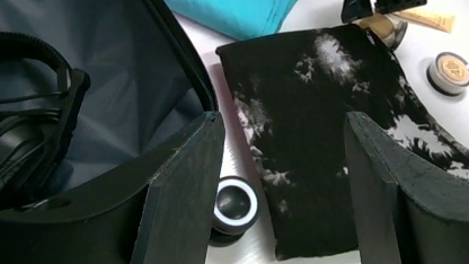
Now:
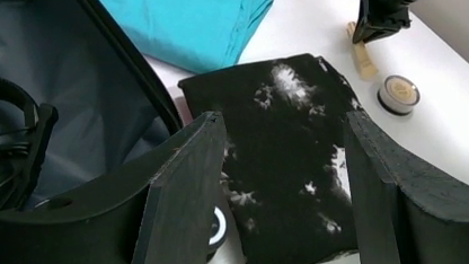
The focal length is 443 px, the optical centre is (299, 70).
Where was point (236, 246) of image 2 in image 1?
[267, 227]
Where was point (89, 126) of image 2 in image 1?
[123, 91]
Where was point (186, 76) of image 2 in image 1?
[225, 42]
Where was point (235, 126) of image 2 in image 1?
[272, 100]
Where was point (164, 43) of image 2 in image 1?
[203, 5]
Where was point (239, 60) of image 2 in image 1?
[281, 27]
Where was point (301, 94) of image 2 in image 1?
[345, 68]
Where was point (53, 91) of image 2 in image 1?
[88, 53]
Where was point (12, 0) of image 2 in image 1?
out of view
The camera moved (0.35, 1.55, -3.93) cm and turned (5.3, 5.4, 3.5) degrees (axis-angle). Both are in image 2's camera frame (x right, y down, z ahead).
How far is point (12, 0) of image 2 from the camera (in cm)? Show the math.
In image 1: out of view, so can't triangulate
Depth: about 55.8 cm
